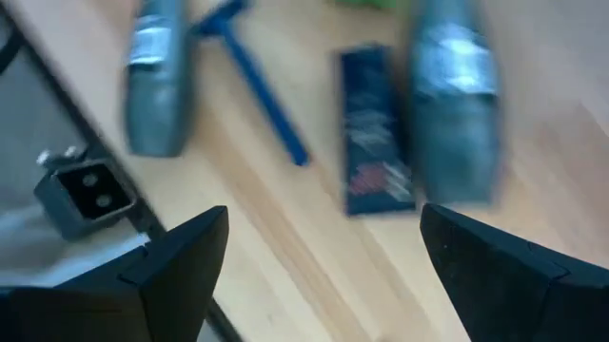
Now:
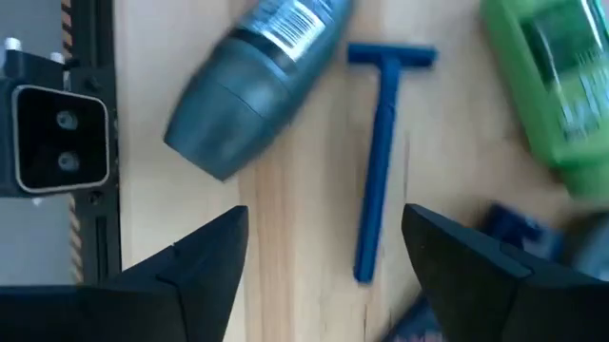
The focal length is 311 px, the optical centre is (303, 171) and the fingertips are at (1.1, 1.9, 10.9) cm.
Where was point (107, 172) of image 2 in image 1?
[130, 198]
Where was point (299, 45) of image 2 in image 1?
[164, 50]
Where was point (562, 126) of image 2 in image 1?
out of view
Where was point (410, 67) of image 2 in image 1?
[231, 16]
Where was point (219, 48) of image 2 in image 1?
[128, 83]
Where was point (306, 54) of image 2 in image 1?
[171, 52]
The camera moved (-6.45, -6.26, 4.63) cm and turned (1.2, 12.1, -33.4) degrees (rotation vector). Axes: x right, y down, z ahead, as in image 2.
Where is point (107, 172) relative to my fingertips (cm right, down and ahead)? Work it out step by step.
Same point in image 1: (130, 198)
Lens distortion: small
Corrected for the turn = (130, 198) rotated by (-1.2, -12.1, 33.4) degrees = (50, 73)
Parallax in y = 73 - 172 = -99 px
Pixels from centre = 73 - 171 = -98 px
Depth = (focal length × move down - pixels from centre × move ahead) / parallax = (311 × (-6.26) - (-98) × 4.63) / (-99) = (-1946.86 - (-453.74)) / (-99) = -1493.12 / (-99) = 15.1 cm
Right of the camera = (x - centre x) × depth / focal length = (107 - 303) × 15.1 / 311 = -9.5 cm
Down from the camera = (y - centre y) × depth / focal length = (172 - 171) × 15.1 / 311 = 0.0 cm
From the fingertips = (right, down, depth) - fingertips = (-9.5, 0.0, 15.1) - (1.1, 1.9, 10.9) = (-10.6, -1.9, 4.2) cm
Between the fingers? no
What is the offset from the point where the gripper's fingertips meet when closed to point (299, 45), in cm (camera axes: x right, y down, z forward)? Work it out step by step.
Same point in image 1: (164, 50)
Lens distortion: small
Corrected for the turn = (164, 50) rotated by (-1.2, -12.1, 33.4) degrees = (183, -35)
Parallax in x = 183 - 299 = -116 px
Pixels from centre = 183 - 303 = -120 px
Depth = (focal length × move right - pixels from centre × move ahead) / parallax = (311 × (-6.45) - (-120) × 4.63) / (-116) = (-2005.95 - (-555.6)) / (-116) = -1450.35 / (-116) = 12.5 cm
Right of the camera = (x - centre x) × depth / focal length = (299 - 303) × 12.5 / 311 = -0.2 cm
Down from the camera = (y - centre y) × depth / focal length = (45 - 171) × 12.5 / 311 = -5.1 cm
From the fingertips = (right, down, depth) - fingertips = (-0.2, -5.1, 12.5) - (1.1, 1.9, 10.9) = (-1.3, -7.0, 1.6) cm
Between the fingers? no
